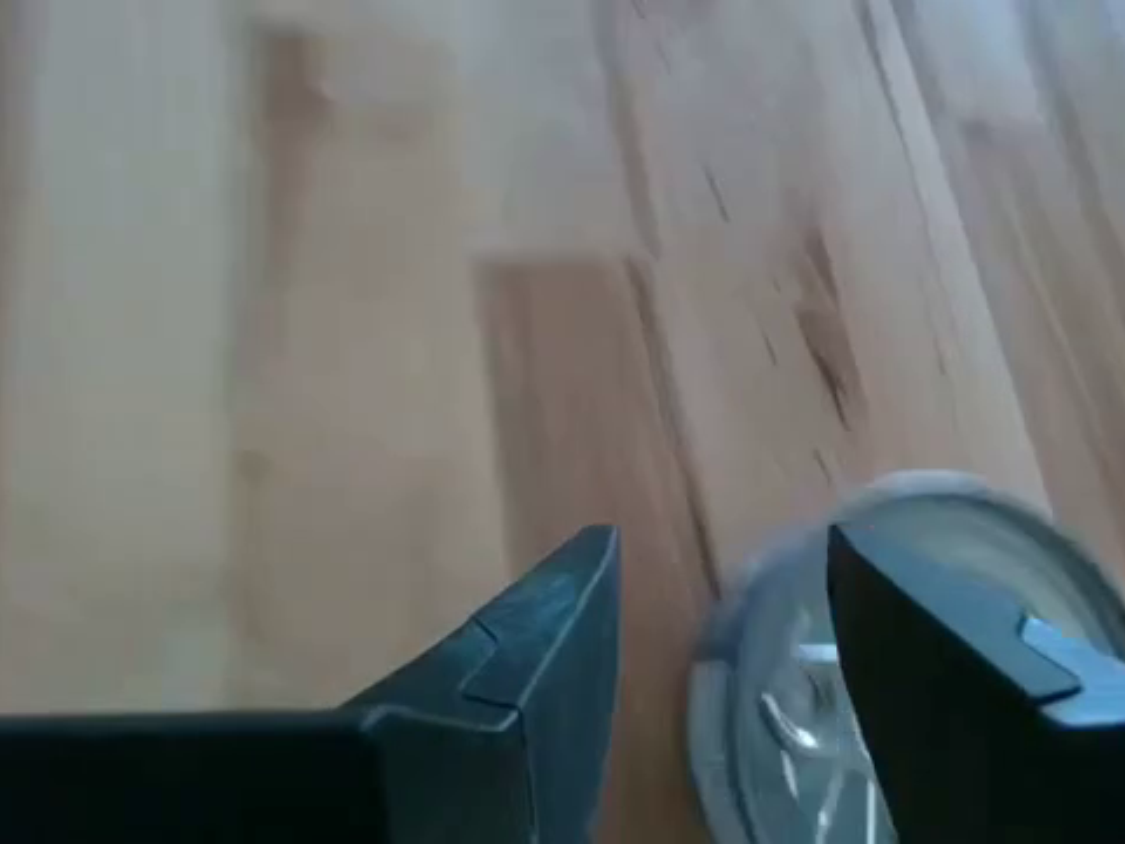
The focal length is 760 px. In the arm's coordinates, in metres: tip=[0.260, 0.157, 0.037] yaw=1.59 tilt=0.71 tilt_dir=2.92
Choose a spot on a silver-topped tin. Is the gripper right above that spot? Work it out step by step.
Silver-topped tin: pixel (786, 664)
Spot straight below the gripper: (663, 592)
Offset right in the picture ≈ 0.025 m
Offset up in the picture ≈ -0.014 m
Picture right, in the arm's axes = (cos(yaw), sin(yaw)) = (cos(1.59), sin(1.59)) = (-0.019, 1.000)
Picture up, in the arm's axes = (-sin(yaw), cos(yaw)) = (-1.000, -0.019)
Move = offset right × picture right + offset up × picture up = 0.025 × (-0.019, 1.000) + (-0.014) × (-1.000, -0.019) = (0.014, 0.025) m
Target = tip + move = (0.260, 0.157) + (0.014, 0.025) = (0.274, 0.182) m
Distance to move = √(0.014² + 0.025²) = 0.029 m
Lined up (within 0.02 m)? 0.029 ≥ 0.02, so no
